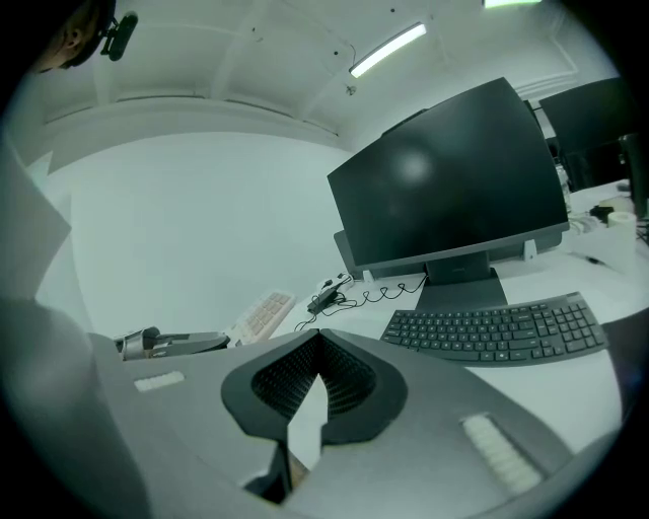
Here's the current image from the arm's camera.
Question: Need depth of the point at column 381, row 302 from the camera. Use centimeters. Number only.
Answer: 43.8

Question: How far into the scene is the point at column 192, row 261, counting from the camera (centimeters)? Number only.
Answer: 88.6

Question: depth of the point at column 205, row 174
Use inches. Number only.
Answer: 40.3

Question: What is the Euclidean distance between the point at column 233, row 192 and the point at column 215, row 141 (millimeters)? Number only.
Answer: 652

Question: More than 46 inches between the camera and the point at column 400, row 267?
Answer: no

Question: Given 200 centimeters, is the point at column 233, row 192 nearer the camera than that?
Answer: yes

